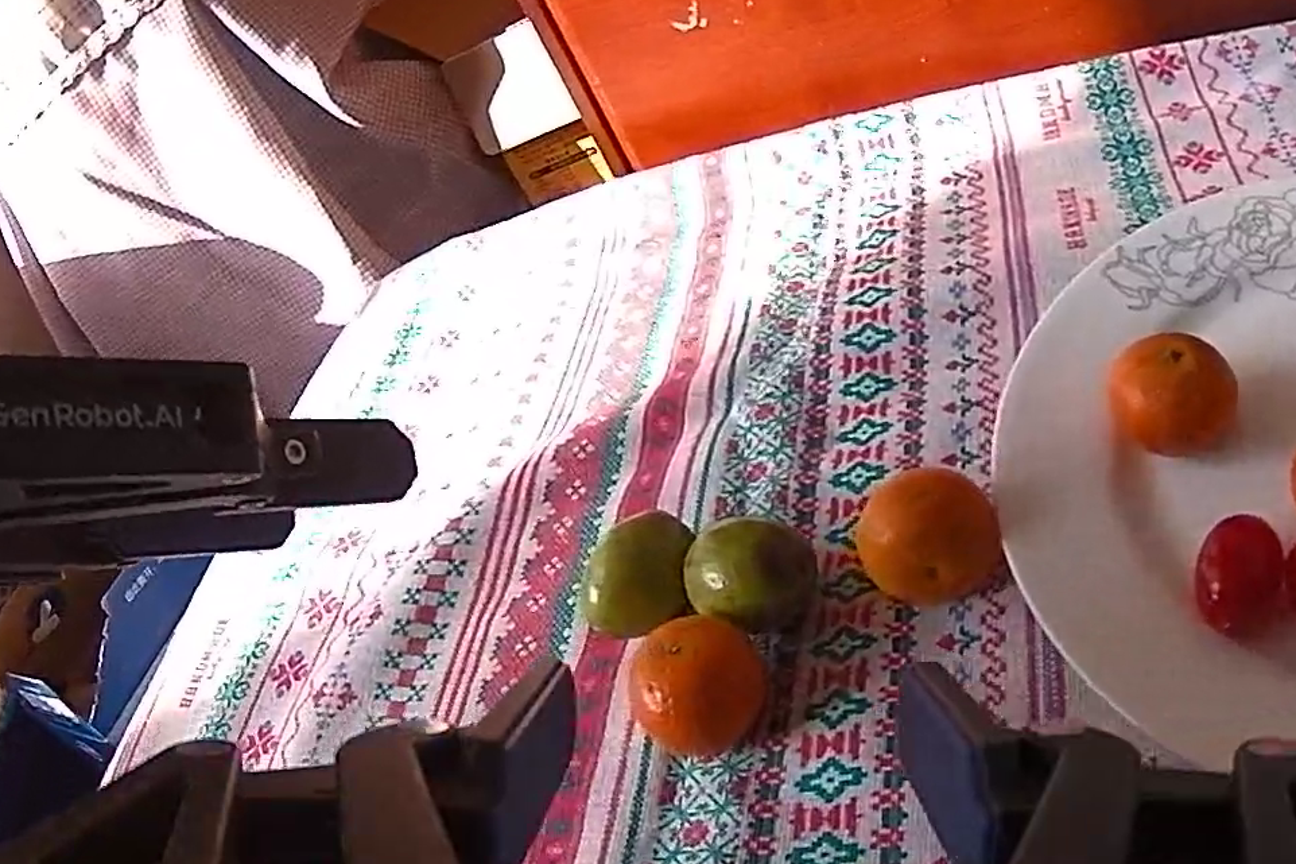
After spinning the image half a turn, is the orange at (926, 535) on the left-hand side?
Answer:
Yes.
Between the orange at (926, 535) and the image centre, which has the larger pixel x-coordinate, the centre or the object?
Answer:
The object.
